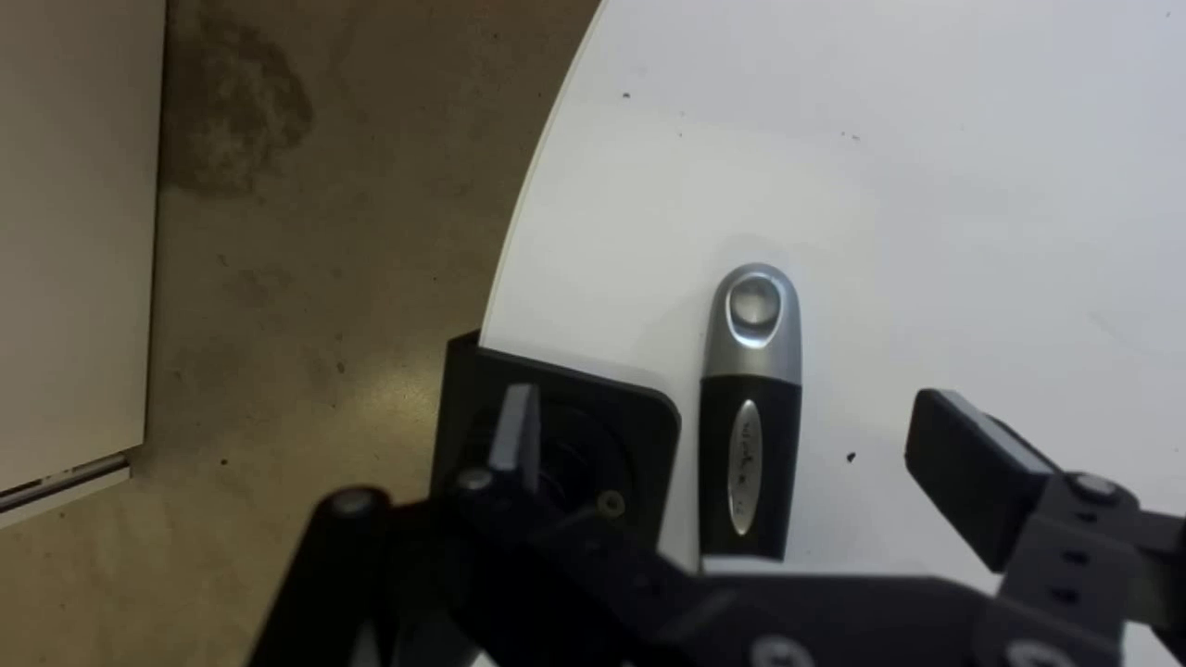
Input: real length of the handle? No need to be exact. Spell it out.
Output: five centimetres
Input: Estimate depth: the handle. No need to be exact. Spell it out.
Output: nineteen centimetres
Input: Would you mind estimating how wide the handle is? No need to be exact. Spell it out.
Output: three centimetres
